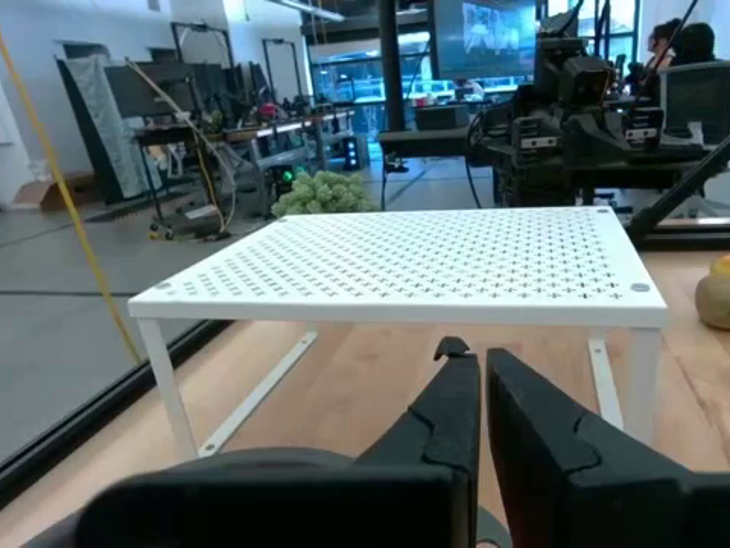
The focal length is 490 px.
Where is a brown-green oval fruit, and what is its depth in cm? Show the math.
Position in the image: (723, 296)
Edge pixels: (724, 276), (724, 328)
Apparent size = 328 - 276 = 52 px
Actual size ~ 5.2 cm
Distance = focal length * actual size / apparent size = 490 * 5.2 / 52 = 49.0 cm
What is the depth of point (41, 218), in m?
5.09
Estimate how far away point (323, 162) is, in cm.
507.9
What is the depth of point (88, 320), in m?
2.84
